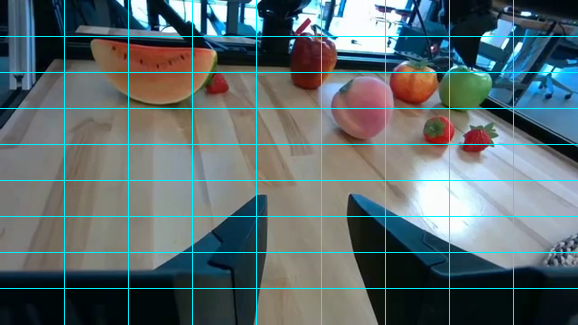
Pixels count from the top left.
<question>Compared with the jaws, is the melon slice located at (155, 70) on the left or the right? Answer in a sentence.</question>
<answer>Relative to the gripper, the melon slice located at (155, 70) is on the left.</answer>
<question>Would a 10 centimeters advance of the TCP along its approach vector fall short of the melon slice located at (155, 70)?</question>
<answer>Yep</answer>
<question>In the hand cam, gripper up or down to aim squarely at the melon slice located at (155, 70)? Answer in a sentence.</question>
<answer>To line up on the melon slice located at (155, 70), the camera view shows the gripper should go up.</answer>
